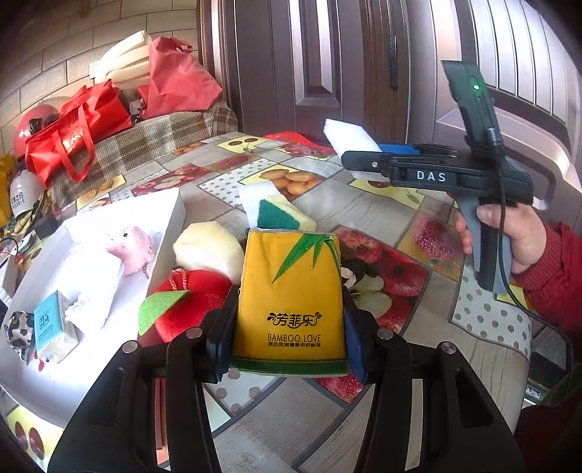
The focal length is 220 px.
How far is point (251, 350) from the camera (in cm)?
8.3
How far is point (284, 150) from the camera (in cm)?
49.2
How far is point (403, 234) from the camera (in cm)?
23.9
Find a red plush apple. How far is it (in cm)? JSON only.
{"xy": [186, 302], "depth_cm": 12.4}
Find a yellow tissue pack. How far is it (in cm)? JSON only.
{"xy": [291, 287], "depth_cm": 9.9}
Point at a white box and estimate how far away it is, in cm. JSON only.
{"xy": [167, 233], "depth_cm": 20.5}
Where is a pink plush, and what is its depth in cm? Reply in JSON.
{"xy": [131, 247], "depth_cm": 18.6}
